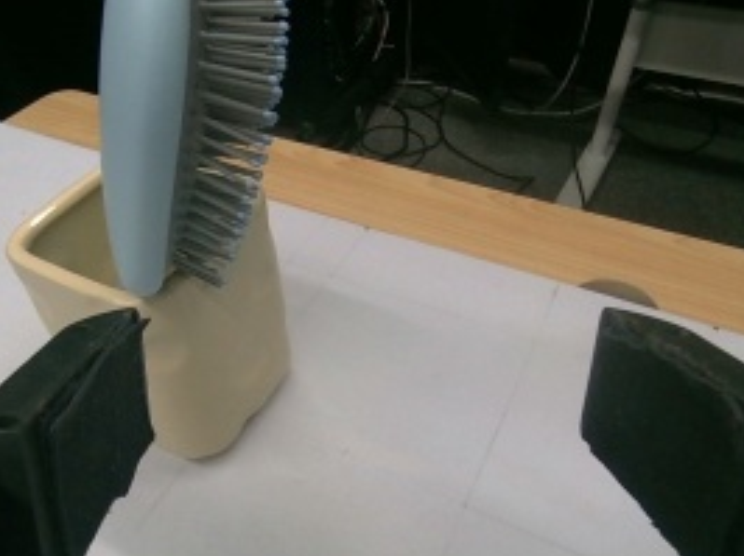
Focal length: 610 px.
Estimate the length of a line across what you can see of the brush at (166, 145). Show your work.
Physical size ≈ 4.0 cm
Endpoints: (104, 145), (267, 145)
Apparent size = 267 − 104 = 163 px
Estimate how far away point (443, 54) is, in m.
1.69
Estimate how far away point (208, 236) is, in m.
0.18
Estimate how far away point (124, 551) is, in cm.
25.4
